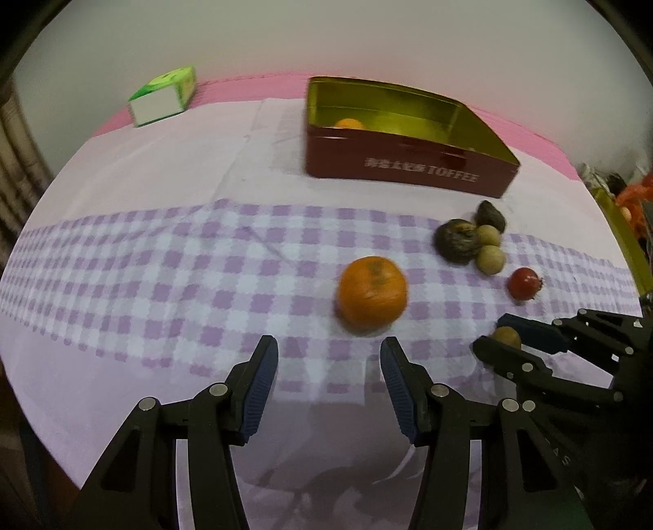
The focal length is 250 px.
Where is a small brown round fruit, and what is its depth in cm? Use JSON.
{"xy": [504, 334], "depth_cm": 13.3}
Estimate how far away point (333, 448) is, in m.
0.114
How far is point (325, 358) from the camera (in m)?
0.139
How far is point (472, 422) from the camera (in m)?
0.061
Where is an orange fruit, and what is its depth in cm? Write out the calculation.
Position in the image: (372, 289)
Edge pixels: (372, 256), (372, 330)
Size in the image = 330 − 256 = 74 px
Physical size ≈ 4.1 cm
Distance = focal length × physical size / size in the image = 250 × 4.1 / 74 = 13.9 cm
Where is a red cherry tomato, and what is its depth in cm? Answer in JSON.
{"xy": [525, 284], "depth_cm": 15.5}
